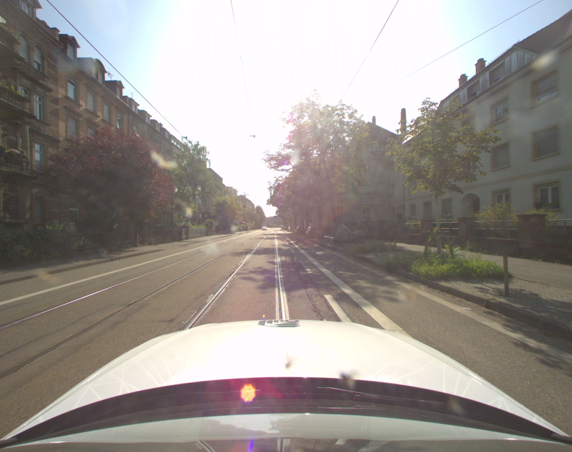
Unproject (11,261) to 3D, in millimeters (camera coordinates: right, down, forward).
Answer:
(-11388, 1441, 9963)

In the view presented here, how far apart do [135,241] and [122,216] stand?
213 cm

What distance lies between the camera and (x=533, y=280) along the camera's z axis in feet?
20.8

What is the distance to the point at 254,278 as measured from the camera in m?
7.31

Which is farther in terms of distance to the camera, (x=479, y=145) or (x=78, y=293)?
(x=479, y=145)

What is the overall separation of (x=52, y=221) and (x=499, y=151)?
107 ft

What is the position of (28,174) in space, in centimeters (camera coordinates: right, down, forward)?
(-1564, -306, 1460)

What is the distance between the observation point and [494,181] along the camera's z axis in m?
17.8

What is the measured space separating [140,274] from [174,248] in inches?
456

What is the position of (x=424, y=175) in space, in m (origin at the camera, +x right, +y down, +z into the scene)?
(4.61, -1.67, 8.63)

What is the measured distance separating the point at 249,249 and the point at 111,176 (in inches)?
415

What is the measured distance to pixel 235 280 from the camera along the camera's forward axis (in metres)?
7.03

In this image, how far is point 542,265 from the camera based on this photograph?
798cm

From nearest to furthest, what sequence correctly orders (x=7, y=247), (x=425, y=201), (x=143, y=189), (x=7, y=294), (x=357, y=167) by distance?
(x=7, y=294) → (x=7, y=247) → (x=143, y=189) → (x=357, y=167) → (x=425, y=201)

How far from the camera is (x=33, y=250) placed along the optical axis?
10834 millimetres

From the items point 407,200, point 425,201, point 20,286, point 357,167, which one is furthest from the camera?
point 407,200

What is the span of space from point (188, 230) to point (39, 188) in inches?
599

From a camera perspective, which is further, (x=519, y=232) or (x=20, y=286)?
(x=519, y=232)

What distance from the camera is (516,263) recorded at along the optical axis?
27.2ft

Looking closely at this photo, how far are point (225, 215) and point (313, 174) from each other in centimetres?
3538

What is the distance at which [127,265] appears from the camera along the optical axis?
10546 mm

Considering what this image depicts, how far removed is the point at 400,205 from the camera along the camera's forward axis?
30583 millimetres
